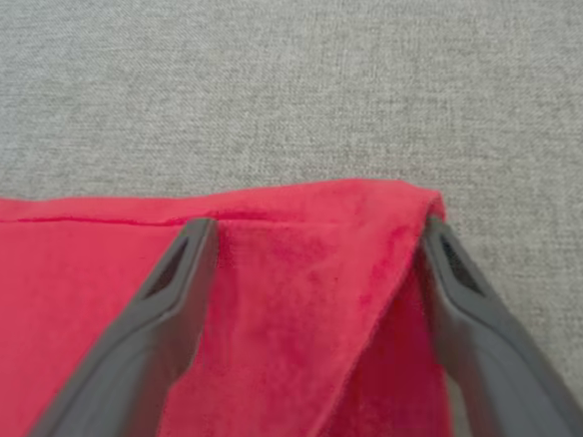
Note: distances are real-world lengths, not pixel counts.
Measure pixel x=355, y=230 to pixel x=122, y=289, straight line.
56 millimetres

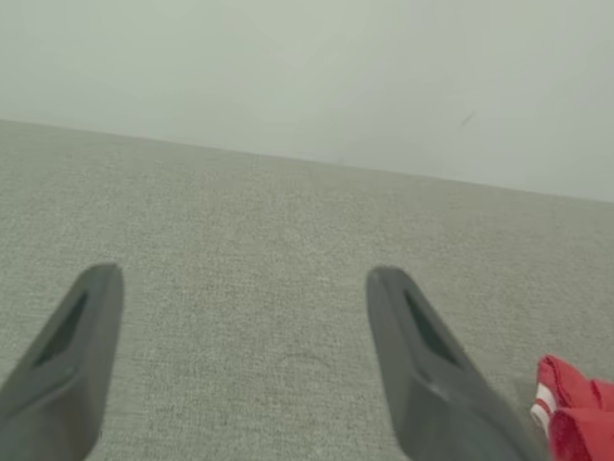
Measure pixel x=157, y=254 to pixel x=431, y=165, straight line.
452 millimetres

